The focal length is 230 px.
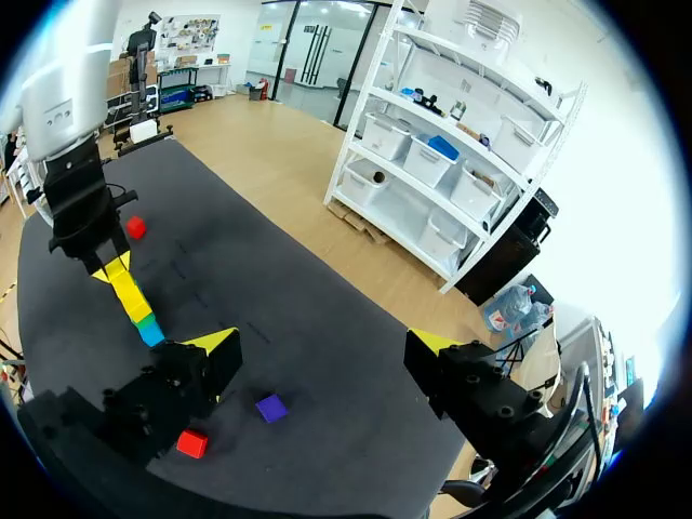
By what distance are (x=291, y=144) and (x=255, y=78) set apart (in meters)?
2.383

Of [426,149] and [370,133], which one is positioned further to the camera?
[370,133]

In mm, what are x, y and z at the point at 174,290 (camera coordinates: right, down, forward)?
(-258, 63, 308)

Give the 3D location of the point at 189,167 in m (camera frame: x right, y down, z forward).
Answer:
(-0.397, -0.239, 0.519)

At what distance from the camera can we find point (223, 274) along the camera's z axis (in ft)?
1.174

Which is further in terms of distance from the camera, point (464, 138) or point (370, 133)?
point (370, 133)

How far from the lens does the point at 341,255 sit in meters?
1.463

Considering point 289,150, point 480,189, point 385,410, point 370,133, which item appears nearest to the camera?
point 385,410

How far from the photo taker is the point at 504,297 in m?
1.296

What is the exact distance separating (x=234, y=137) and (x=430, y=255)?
2.238m

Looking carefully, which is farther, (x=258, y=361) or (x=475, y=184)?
(x=475, y=184)

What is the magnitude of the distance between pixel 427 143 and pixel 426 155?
0.115m

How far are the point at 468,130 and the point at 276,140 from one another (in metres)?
1.995

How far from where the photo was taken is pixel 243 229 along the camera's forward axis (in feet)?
1.422

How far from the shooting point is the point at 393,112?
1480mm

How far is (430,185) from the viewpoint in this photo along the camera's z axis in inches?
48.13

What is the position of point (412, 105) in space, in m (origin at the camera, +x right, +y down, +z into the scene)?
(0.455, -0.829, 1.036)

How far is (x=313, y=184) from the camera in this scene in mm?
1900

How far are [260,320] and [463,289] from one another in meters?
1.639

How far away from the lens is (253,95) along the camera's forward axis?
2.997 m

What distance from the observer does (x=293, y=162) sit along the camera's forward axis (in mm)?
2049

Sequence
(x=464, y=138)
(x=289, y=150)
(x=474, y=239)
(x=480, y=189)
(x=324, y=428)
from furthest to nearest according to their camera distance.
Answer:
(x=289, y=150)
(x=474, y=239)
(x=480, y=189)
(x=464, y=138)
(x=324, y=428)

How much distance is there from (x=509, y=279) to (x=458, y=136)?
1021mm
